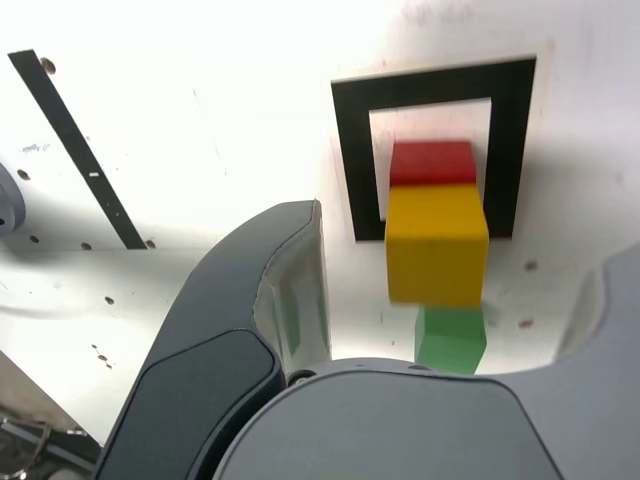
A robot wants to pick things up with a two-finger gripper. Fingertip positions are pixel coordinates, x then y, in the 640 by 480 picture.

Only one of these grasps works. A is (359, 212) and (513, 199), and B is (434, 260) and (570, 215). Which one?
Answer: A

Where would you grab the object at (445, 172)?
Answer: [[367, 228], [503, 228]]

